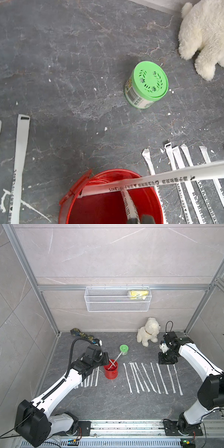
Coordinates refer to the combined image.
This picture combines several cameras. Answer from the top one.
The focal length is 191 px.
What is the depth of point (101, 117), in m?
0.321
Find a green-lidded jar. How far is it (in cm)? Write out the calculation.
Position in the image: (146, 85)
Opposite edges: (129, 76), (164, 95)
Span in the image = √((164 - 129)² + (95 - 76)²) = 40 px
Actual span ≈ 6.6 cm
Depth = focal length · actual span / span in the image = 191 · 6.6 / 40 = 31.5 cm
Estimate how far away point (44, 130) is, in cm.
27.7
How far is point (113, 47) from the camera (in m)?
0.378
